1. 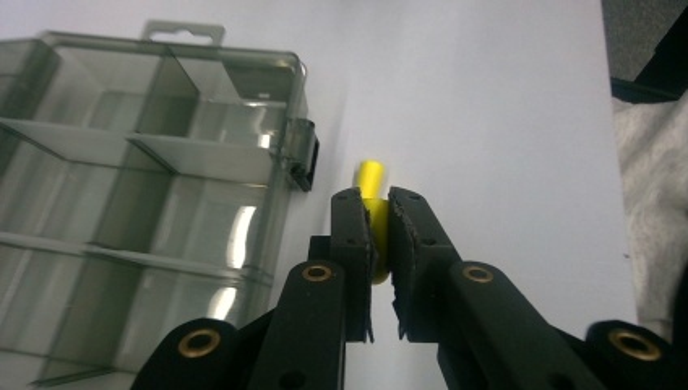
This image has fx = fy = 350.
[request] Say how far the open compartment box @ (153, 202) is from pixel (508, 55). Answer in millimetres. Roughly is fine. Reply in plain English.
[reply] The distance of the open compartment box @ (153, 202) from pixel (508, 55) is about 210 millimeters.
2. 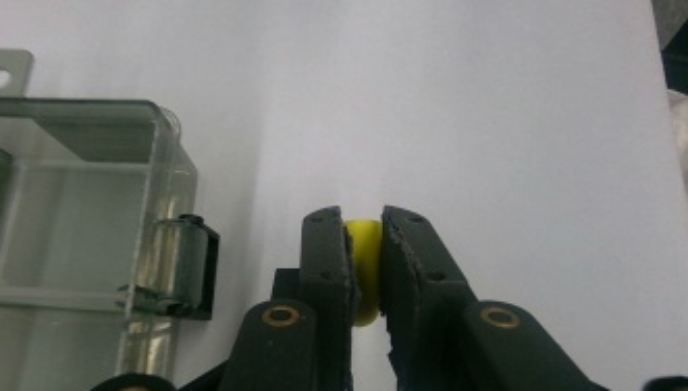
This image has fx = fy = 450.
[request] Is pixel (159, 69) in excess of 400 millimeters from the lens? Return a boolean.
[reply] False
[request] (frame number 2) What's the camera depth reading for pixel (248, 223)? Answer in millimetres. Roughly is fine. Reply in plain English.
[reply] The camera depth at pixel (248, 223) is 150 millimeters.
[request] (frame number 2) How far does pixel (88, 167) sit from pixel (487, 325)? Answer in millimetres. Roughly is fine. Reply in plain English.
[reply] From pixel (487, 325) to pixel (88, 167) it is 139 millimeters.
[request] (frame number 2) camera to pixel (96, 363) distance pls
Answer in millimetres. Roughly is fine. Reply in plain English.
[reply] The depth of pixel (96, 363) is 132 millimeters.
